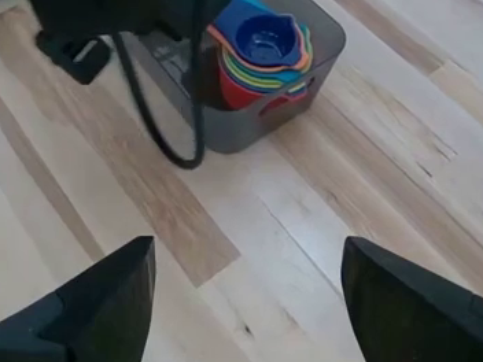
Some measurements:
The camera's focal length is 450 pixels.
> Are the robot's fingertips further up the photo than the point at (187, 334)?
Yes.
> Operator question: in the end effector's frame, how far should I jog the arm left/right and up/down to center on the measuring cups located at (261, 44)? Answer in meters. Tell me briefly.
Move the gripper 0.032m to the right and 0.029m up.
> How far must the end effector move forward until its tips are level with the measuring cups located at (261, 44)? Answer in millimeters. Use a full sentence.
The forward distance from the fingertips along the gripper's pointing direction to the measuring cups located at (261, 44) is 296mm.
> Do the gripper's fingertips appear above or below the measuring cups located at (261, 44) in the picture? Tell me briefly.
In the picture, the gripper's fingertips are below the measuring cups located at (261, 44).
